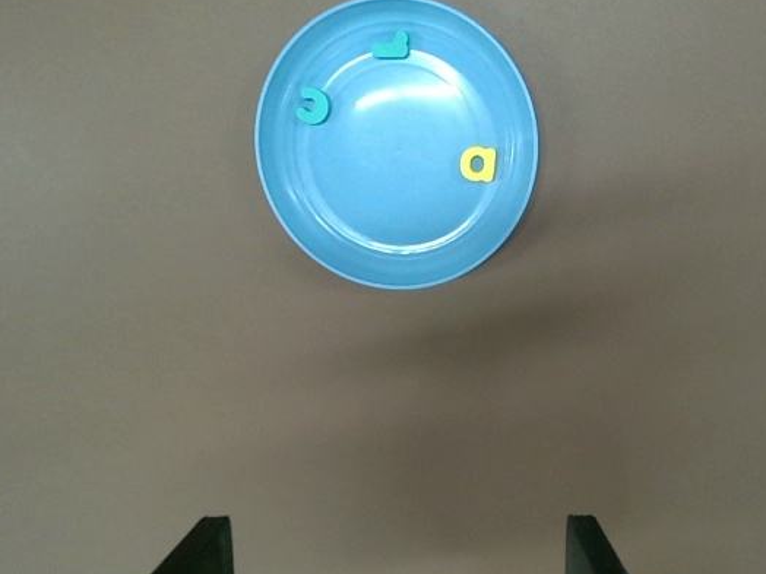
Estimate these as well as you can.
Q: Would you say the end effector should go up or down, in its camera view, to point directly at the blue plate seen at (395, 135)?
A: Up
Q: Looking at the image, how far left or right of the fingertips is the blue plate (mm)?
A: Left 20 mm
Q: What's the approach distance from the fingertips to the blue plate (mm)?
A: 258 mm
